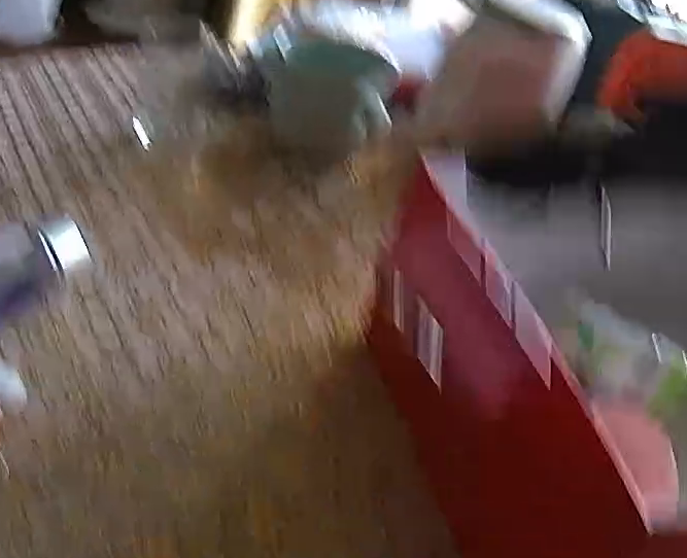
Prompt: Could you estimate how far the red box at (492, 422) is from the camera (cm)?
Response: 30.0

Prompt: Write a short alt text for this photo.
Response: Blurry view of a cluttered wooden surface

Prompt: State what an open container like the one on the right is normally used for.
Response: Holding or storing things

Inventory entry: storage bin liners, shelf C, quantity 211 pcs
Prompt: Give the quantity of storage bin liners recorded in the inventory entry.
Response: The entry records 211 pcs of storage bin liners.

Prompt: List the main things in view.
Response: Red box, wood-grain surface, pale green object, silver-ended item, orange item

